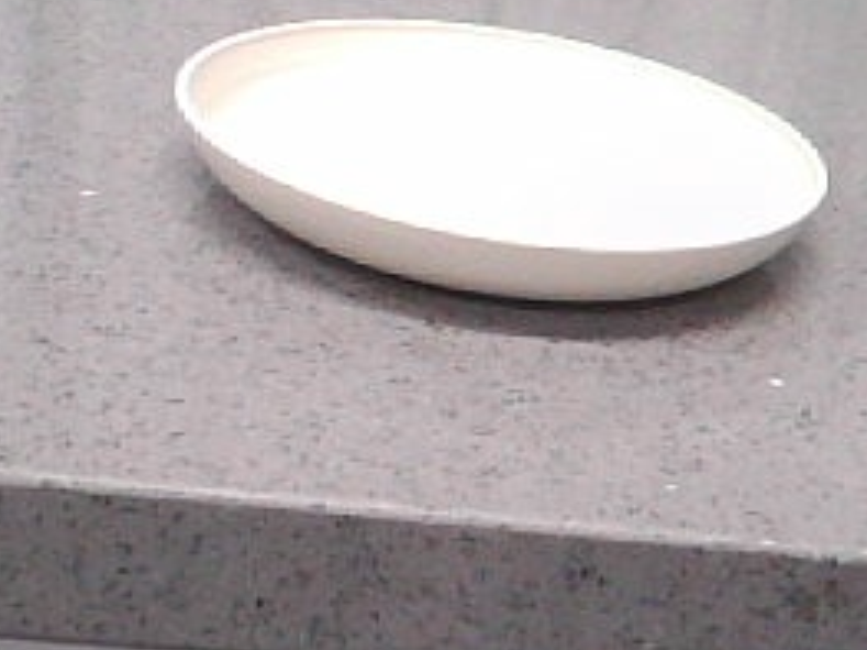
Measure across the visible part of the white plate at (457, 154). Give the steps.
Real span ≈ 18.7 cm
Edge pixels: (185, 116), (814, 206)
Span in the image = √((814 − 185)² + (206 − 116)²) = 635 px
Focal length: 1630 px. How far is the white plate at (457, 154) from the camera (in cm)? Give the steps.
Distance from the camera = focal length × real span ÷ span in the image = 1630 × 18.7 ÷ 635 = 48.0 cm
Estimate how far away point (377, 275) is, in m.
0.45
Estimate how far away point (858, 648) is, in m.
0.37
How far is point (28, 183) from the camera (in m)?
0.46
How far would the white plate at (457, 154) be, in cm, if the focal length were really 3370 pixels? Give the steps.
Distance from the camera = focal length × real span ÷ span in the image = 3370 × 18.7 ÷ 635 = 99.2 cm
